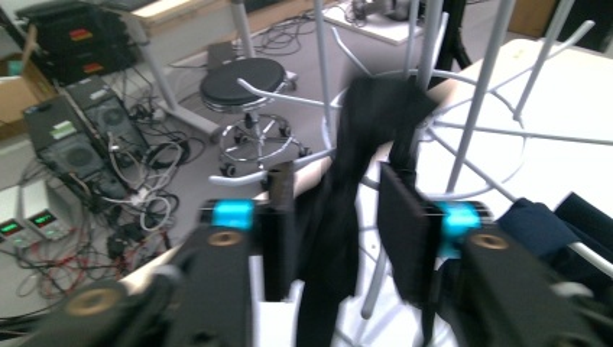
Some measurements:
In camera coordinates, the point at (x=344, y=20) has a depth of 236.1 cm.
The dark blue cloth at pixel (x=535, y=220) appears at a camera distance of 10.9 cm.
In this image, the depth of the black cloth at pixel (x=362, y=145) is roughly 10.9 cm.
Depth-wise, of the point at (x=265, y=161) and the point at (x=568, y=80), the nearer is the point at (x=568, y=80).
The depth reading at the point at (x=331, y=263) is 11.5 cm.
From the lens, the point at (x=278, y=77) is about 109.3 cm away.
